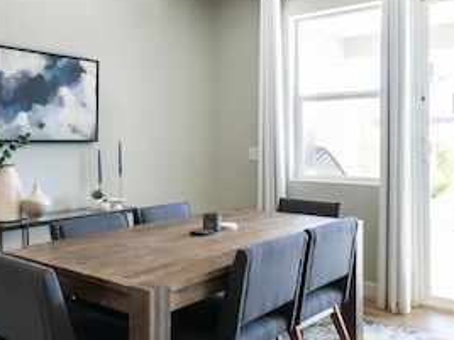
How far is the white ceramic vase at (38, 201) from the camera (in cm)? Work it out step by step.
Edge pixels: (36, 184), (36, 218)
Real size: about 22.1 cm
Size in the image = 218 - 184 = 34 px
Focal length: about 480 px
Distance from the camera = focal length * real size / size in the image = 480 * 22.1 / 34 = 312.0 cm
